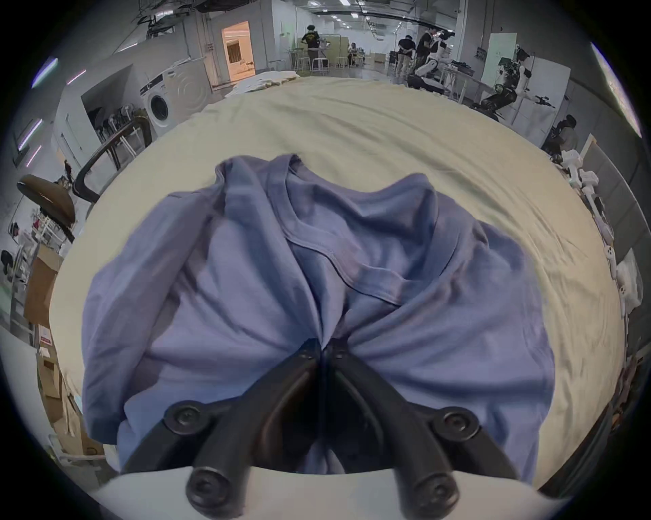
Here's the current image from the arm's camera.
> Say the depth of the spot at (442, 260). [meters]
0.114
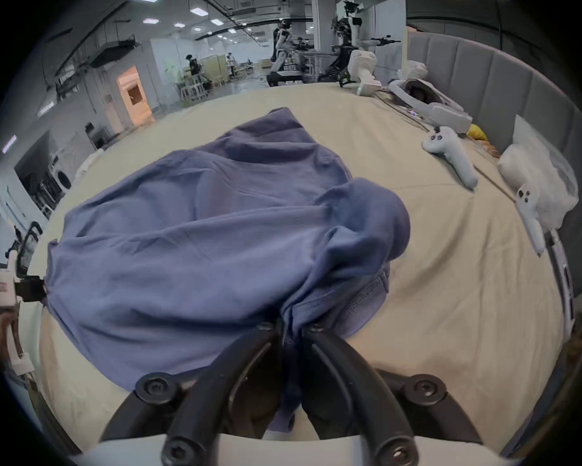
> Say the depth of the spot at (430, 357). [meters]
0.076
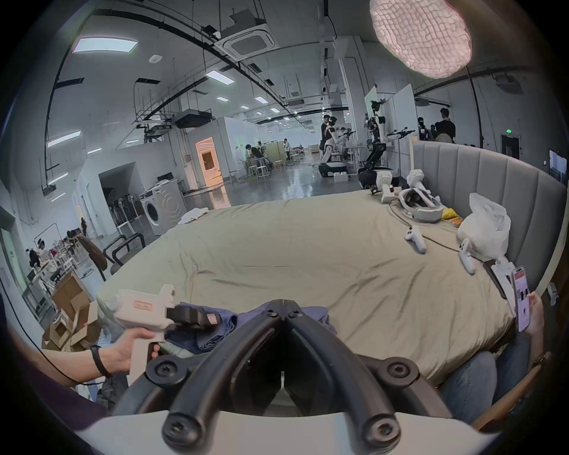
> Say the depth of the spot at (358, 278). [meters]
0.431
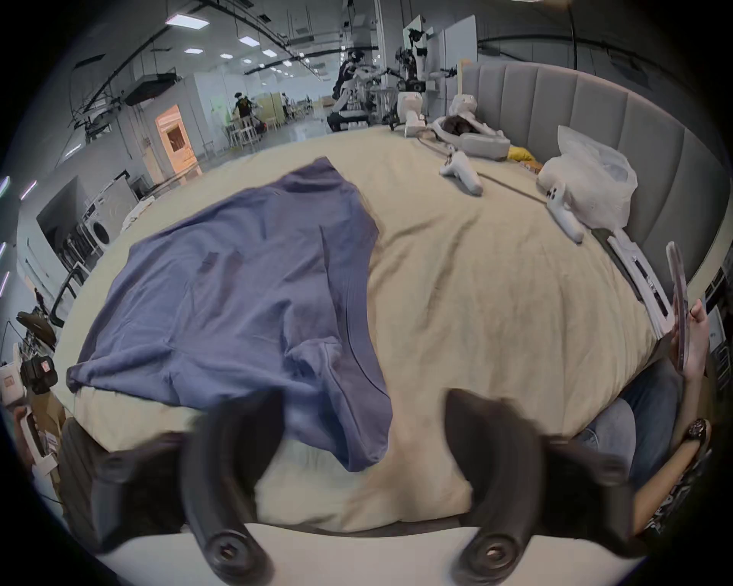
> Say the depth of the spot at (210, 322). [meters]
0.184
